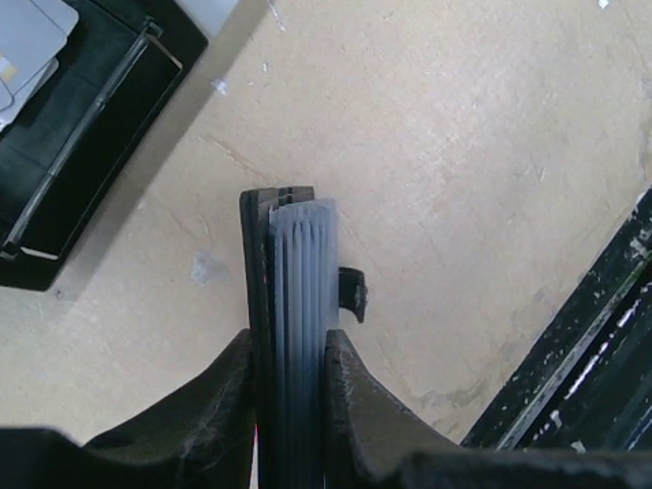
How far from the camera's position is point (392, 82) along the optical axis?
0.27 meters

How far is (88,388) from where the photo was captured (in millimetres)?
248

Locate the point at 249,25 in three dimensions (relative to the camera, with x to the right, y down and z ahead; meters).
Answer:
(-0.035, -0.100, 0.243)

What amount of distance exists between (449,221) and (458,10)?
107 millimetres

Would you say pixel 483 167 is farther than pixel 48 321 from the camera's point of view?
Yes

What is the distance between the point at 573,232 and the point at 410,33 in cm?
14.7

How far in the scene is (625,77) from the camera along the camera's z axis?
29.9cm

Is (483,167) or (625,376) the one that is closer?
(483,167)

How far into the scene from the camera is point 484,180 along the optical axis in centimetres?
28.6

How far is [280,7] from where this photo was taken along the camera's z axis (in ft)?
0.81

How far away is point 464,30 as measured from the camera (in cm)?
27.0

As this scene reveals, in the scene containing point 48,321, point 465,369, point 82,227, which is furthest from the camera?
point 465,369

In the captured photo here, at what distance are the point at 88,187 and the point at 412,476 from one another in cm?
19.9

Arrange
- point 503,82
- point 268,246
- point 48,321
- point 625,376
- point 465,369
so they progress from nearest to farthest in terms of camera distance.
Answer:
point 268,246 < point 48,321 < point 503,82 < point 465,369 < point 625,376

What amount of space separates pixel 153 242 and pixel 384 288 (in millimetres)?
118

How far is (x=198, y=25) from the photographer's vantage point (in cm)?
20.2

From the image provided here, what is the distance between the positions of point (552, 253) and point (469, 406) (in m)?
0.10

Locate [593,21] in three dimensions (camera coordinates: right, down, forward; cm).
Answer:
(14.6, -12.1, 28.9)

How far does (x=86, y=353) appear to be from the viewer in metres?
0.25

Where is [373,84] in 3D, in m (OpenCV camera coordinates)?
(0.023, -0.079, 0.262)

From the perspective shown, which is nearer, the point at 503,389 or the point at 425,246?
the point at 425,246

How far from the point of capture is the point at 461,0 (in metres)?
0.27

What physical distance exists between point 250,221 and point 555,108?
23.9 cm
